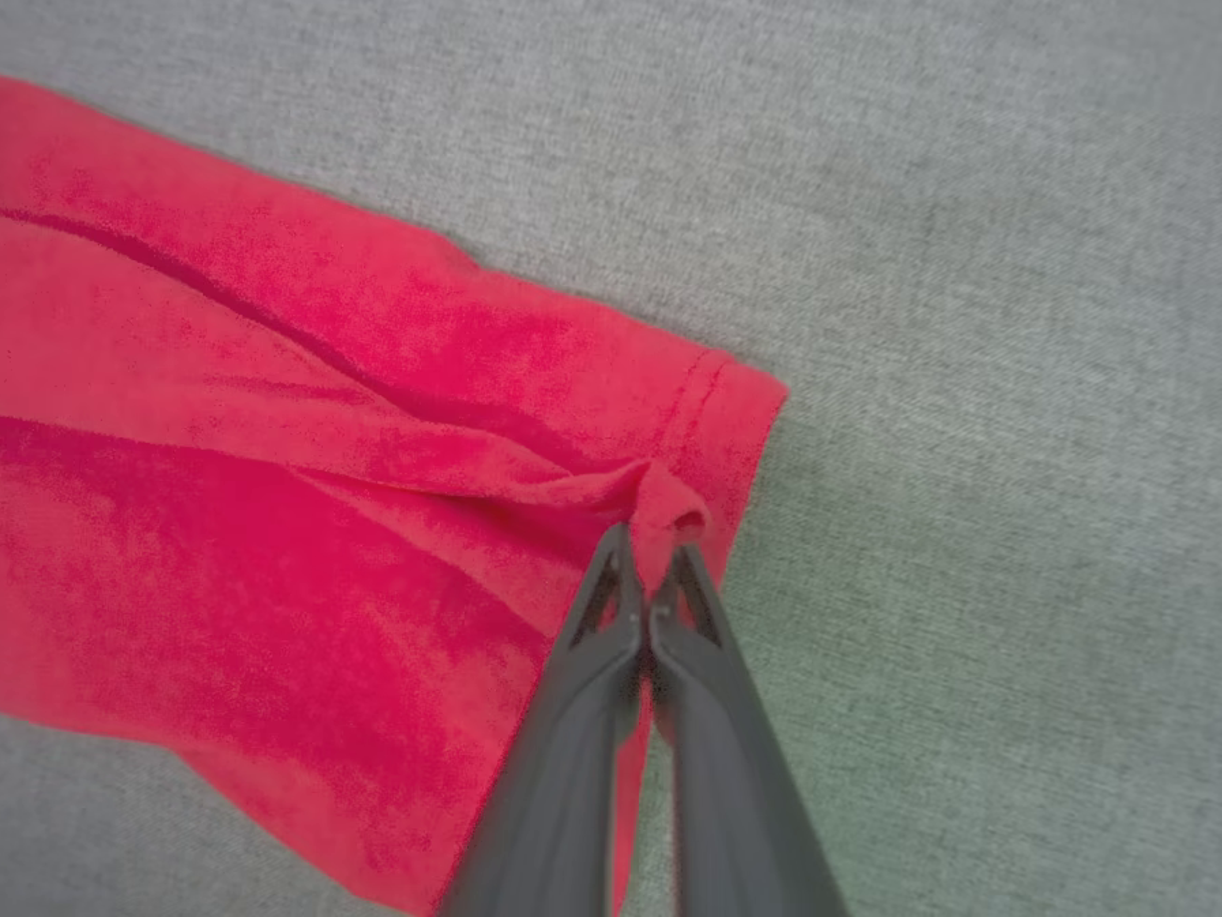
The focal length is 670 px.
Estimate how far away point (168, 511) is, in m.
0.146
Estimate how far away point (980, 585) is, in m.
0.136
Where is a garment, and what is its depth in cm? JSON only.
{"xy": [211, 455], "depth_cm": 14.6}
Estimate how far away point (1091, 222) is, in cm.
14.1
